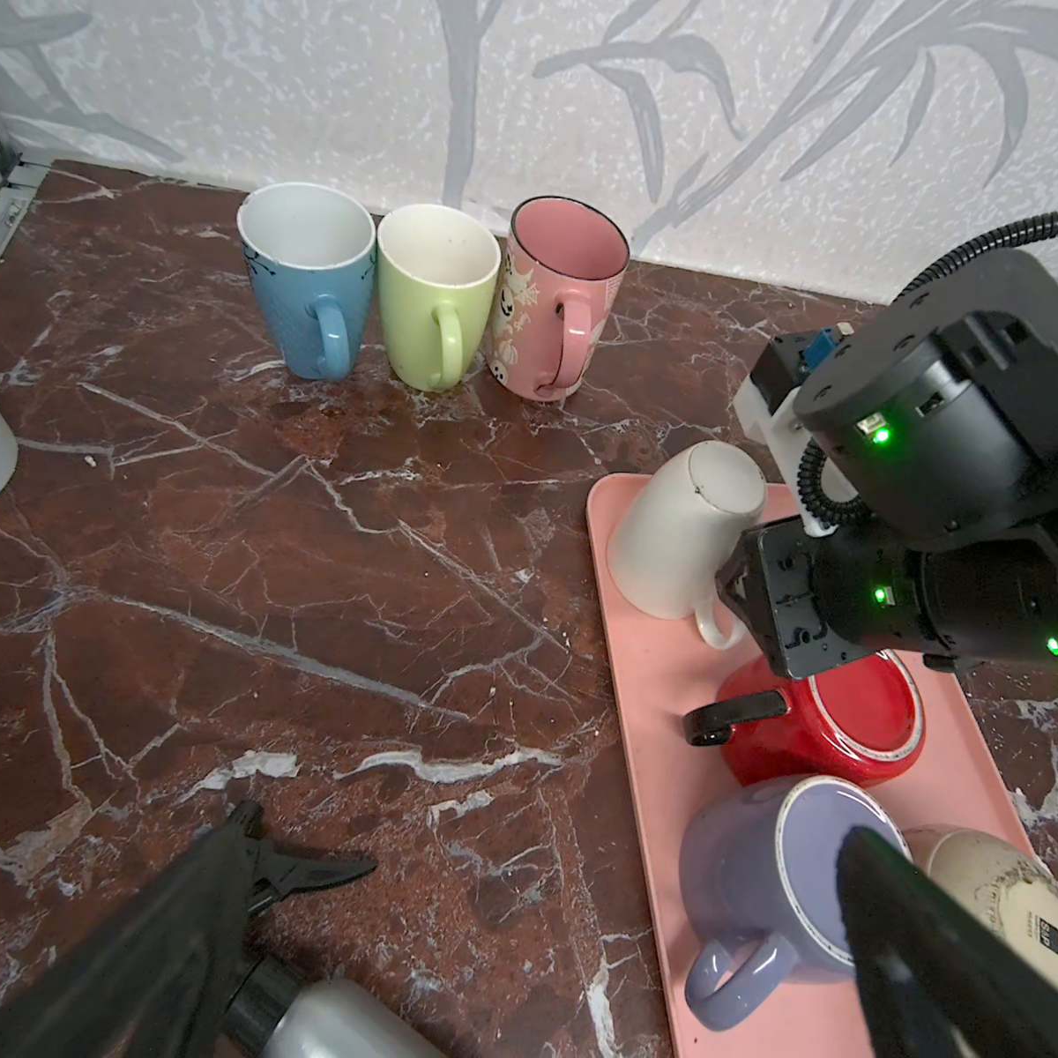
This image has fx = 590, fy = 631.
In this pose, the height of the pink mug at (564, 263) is twelve centimetres.
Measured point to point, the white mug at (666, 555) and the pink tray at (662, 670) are eight centimetres apart.
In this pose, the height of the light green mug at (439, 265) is ten centimetres.
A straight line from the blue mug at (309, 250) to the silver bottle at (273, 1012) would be forty-one centimetres long.
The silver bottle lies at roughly twenty-four centimetres from the camera.
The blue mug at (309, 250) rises ten centimetres from the table.
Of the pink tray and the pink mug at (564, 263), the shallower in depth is the pink tray.
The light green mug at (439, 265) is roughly eight centimetres across.
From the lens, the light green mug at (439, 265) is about forty-five centimetres away.
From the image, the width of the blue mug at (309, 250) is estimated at seven centimetres.
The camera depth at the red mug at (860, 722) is thirty-two centimetres.
